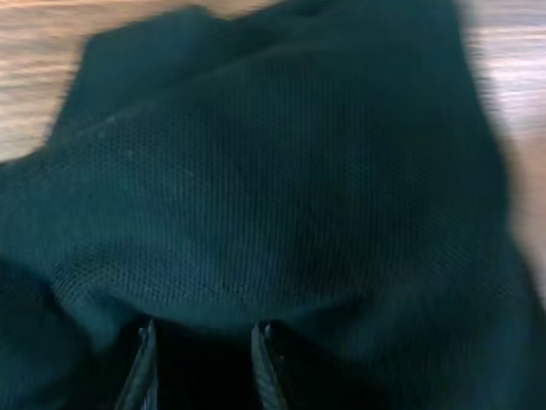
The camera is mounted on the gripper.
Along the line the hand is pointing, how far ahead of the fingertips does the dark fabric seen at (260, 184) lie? about 2.4 cm
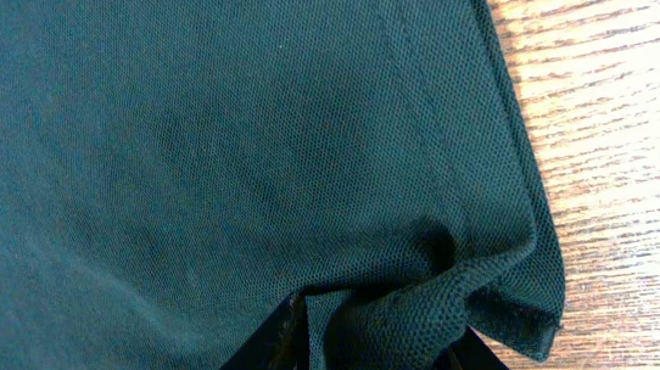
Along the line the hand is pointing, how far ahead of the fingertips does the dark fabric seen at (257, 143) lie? about 2.8 cm
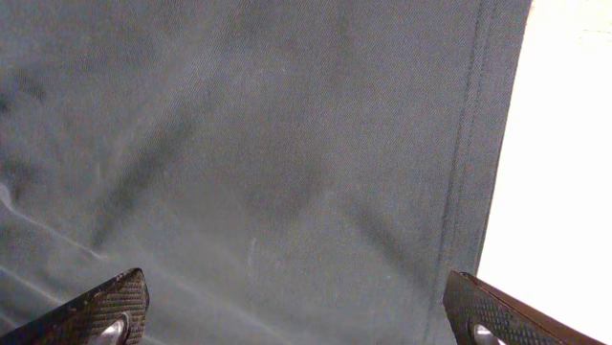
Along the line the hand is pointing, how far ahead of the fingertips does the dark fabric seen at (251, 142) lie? about 9.3 cm
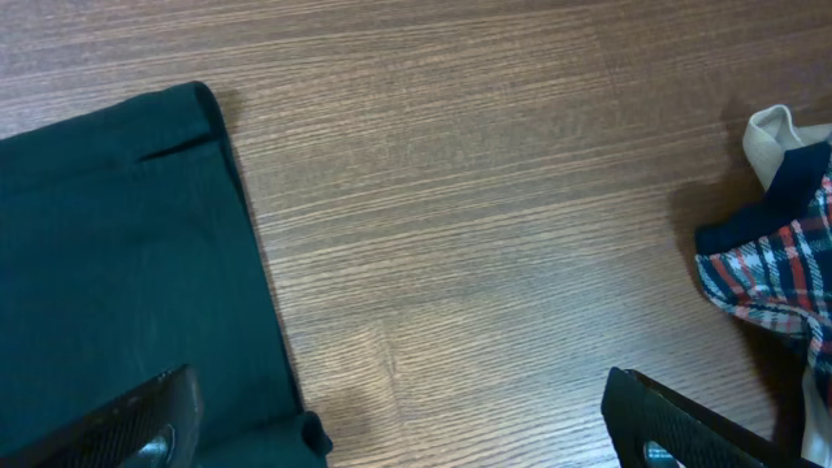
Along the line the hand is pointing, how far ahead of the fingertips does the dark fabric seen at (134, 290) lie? about 11.7 cm
